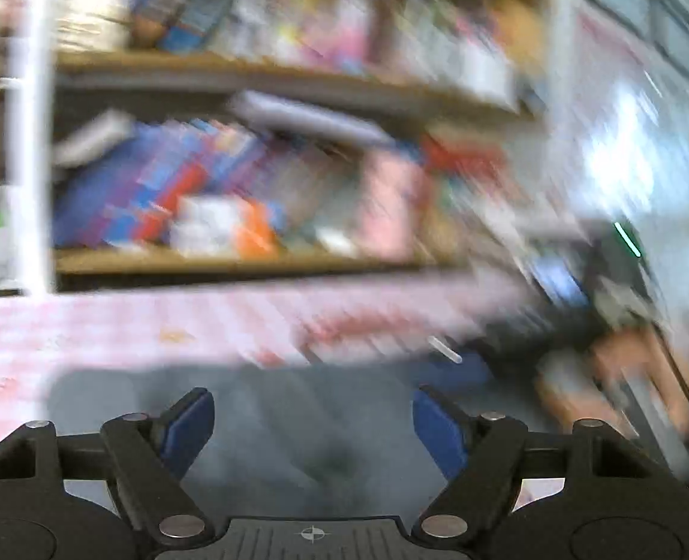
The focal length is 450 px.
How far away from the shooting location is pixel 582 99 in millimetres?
1200

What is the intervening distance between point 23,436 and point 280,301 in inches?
18.98

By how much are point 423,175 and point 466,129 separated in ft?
0.416

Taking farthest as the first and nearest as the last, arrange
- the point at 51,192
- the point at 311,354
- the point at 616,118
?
the point at 616,118
the point at 51,192
the point at 311,354

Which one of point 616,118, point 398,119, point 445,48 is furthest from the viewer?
point 616,118

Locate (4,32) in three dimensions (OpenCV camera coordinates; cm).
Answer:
(-48.1, -36.2, 42.0)

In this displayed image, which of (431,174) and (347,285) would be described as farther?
(431,174)

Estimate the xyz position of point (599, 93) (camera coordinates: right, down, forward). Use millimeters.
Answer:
(870, -625, 1222)

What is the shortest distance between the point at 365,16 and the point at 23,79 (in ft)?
1.696

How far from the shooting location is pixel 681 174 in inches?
61.31

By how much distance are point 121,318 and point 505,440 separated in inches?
18.52

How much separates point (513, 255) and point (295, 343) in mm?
397

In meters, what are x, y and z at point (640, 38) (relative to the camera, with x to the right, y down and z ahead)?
(1.147, -0.910, 1.220)

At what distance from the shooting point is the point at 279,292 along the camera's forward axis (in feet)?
1.929

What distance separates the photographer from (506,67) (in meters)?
0.692

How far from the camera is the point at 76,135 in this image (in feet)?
1.633

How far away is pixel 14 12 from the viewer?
421 mm

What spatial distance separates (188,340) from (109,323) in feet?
0.342

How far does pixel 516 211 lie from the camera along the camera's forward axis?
77.0 cm

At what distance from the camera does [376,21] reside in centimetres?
66.5

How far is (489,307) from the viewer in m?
0.591

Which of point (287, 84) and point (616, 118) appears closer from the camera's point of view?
point (287, 84)

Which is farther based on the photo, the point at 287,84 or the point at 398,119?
the point at 398,119
